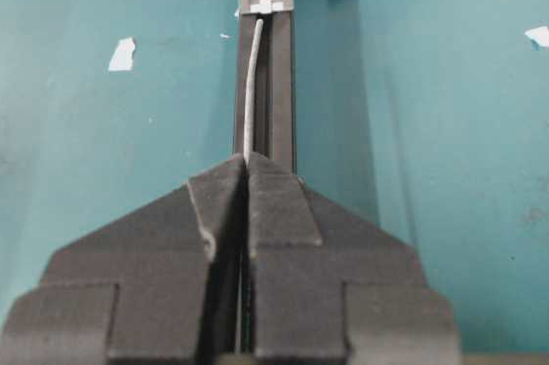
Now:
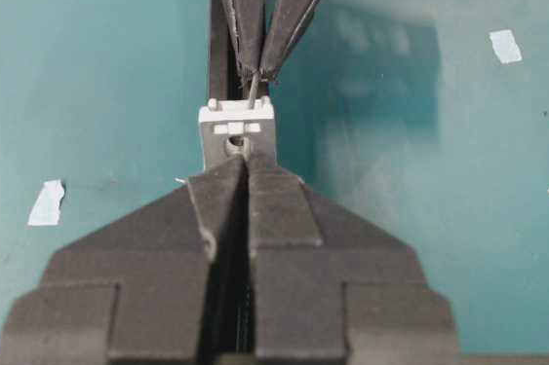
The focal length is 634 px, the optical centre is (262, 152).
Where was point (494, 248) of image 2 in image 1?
[476, 77]
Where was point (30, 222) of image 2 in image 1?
[110, 68]
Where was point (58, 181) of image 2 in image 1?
[129, 39]
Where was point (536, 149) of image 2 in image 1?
[519, 3]
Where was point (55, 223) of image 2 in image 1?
[129, 69]
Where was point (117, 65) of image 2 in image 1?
out of view
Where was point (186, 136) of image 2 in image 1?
[230, 4]
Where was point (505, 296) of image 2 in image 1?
[481, 110]
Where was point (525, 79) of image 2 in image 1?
out of view
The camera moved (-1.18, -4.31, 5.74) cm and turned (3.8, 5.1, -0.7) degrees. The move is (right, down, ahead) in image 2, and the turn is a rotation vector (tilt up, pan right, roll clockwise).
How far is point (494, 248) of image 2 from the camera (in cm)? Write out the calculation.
Same point in image 1: (476, 77)
Lens distortion: small
With the camera's turn undone = (476, 77) rotated by (-3.8, -5.1, 0.7) degrees = (414, 123)
Shift in y = 123 − 248 = -125 px
Pixels from centre = 123 − 152 = -29 px
Depth = (focal length × move down − pixels from centre × move ahead) ÷ shift = (634 × (-4.31) − (-29) × 5.74) ÷ (-125) = (-2732.54 − (-166.46)) ÷ (-125) = -2566.08 ÷ (-125) = 20.5 cm
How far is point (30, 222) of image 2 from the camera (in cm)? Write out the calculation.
Same point in image 1: (110, 68)
Lens distortion: small
With the camera's turn undone = (110, 68) rotated by (-3.8, -5.1, 0.7) degrees = (51, 107)
Shift in y = 107 − 222 = -115 px
Pixels from centre = 107 − 152 = -45 px
Depth = (focal length × move down − pixels from centre × move ahead) ÷ shift = (634 × (-4.31) − (-45) × 5.74) ÷ (-115) = (-2732.54 − (-258.3)) ÷ (-115) = -2474.24 ÷ (-115) = 21.5 cm
